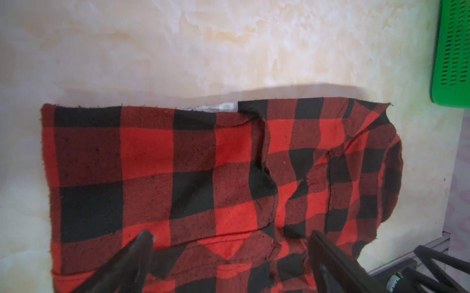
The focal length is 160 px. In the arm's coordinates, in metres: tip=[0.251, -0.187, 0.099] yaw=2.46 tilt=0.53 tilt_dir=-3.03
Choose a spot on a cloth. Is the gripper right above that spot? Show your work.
Cloth: at (193, 172)
Where the gripper would land: (202, 199)
Gap right in the picture ≈ -0.005 m
Gap up in the picture ≈ 0.023 m
Picture right, in the arm's axes = (cos(yaw), sin(yaw)) = (cos(2.46), sin(2.46)) = (-0.777, 0.630)
Picture up, in the arm's axes = (-sin(yaw), cos(yaw)) = (-0.630, -0.777)
Move = gap right × picture right + gap up × picture up = -0.005 × (-0.777, 0.630) + 0.023 × (-0.630, -0.777) = (-0.011, -0.021) m
Target = tip + move = (0.251, -0.187) + (-0.011, -0.021) = (0.240, -0.208) m
Distance to move = √((-0.011)² + (-0.021)²) = 0.024 m
Lined up (within 0.02 m)? 0.024 ≥ 0.02, so no
